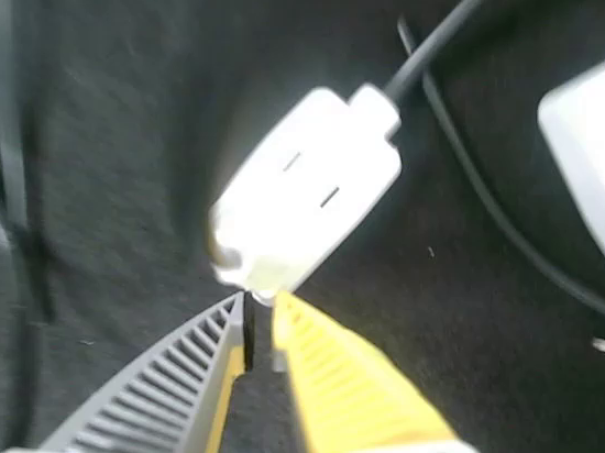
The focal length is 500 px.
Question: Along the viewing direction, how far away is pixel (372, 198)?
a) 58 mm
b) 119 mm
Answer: b

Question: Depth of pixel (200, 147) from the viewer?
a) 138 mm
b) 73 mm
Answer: a

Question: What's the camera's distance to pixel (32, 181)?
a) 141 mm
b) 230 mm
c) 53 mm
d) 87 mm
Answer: a

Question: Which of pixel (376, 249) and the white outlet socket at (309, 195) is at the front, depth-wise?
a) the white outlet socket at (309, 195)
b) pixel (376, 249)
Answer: a

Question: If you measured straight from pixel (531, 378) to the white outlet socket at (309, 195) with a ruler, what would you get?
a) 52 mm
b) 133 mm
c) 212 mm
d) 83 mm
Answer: d

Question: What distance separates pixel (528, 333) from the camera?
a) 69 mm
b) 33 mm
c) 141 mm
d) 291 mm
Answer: c

